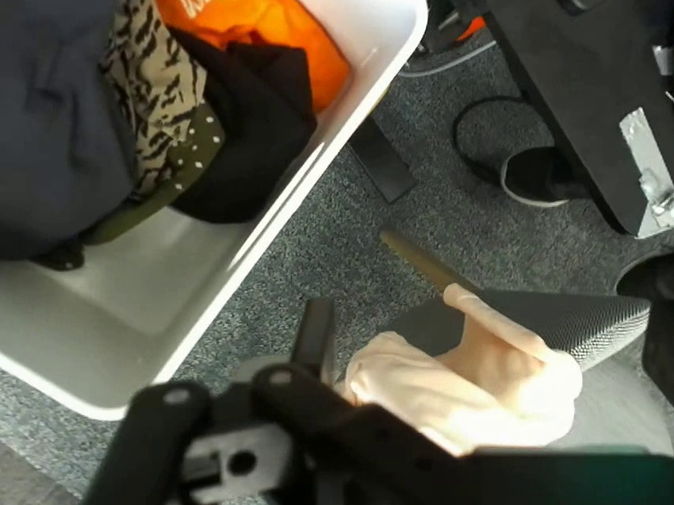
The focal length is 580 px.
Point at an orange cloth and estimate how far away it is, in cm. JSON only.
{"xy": [231, 5], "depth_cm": 40.9}
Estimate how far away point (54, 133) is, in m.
0.309
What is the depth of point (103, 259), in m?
0.433
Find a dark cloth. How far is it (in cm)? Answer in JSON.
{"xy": [258, 74], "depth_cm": 40.6}
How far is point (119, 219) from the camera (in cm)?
36.9
